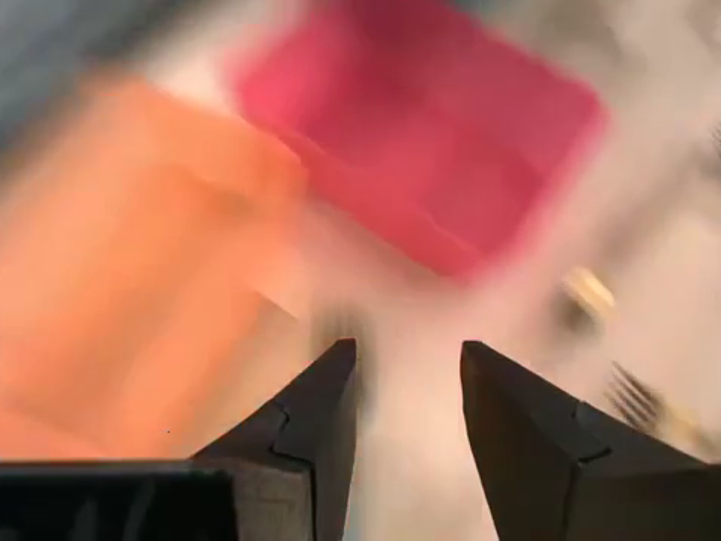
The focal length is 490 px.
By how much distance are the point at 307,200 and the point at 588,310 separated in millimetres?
180

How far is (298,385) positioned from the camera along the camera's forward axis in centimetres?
8.0

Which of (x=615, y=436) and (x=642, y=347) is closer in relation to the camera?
(x=615, y=436)

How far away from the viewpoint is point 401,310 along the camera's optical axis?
0.916 ft

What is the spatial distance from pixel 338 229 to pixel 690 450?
0.767 ft

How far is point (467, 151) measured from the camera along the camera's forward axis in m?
0.31

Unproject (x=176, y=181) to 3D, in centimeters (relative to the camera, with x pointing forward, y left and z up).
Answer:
(29.4, 11.1, 5.4)

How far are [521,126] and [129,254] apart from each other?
9.85 inches

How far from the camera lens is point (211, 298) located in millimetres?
274

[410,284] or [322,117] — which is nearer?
[410,284]

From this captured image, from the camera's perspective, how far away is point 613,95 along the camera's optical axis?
33.5cm

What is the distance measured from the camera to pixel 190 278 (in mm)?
276

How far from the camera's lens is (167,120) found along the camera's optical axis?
305mm

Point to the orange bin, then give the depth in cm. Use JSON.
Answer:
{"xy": [78, 271], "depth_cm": 27.2}

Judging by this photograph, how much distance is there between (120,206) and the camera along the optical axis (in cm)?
28.6

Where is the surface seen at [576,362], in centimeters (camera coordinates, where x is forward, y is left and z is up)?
(27.6, -12.3, -5.3)

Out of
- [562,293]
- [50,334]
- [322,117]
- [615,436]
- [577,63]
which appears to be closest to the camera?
[615,436]

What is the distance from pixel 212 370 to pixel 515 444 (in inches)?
8.46
